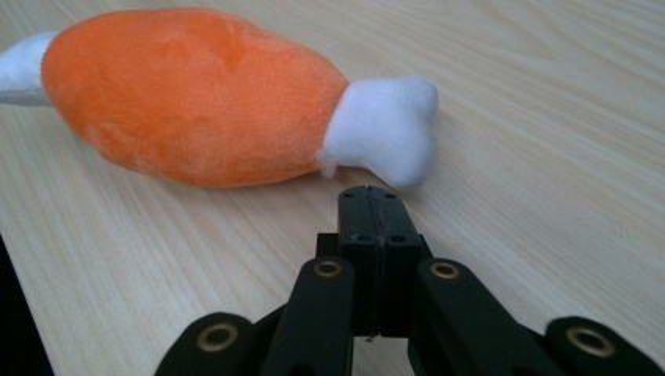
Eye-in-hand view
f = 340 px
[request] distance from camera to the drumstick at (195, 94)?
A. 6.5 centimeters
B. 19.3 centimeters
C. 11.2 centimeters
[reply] C.
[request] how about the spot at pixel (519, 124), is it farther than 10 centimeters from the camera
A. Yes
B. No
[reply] A.
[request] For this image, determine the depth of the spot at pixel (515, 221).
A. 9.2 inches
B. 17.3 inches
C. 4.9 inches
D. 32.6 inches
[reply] C.
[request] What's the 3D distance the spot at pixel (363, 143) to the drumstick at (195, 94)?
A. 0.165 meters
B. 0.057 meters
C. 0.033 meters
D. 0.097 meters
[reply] B.
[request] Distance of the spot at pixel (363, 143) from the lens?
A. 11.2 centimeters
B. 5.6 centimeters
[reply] A.
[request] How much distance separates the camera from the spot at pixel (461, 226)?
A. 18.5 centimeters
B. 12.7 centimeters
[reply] B.
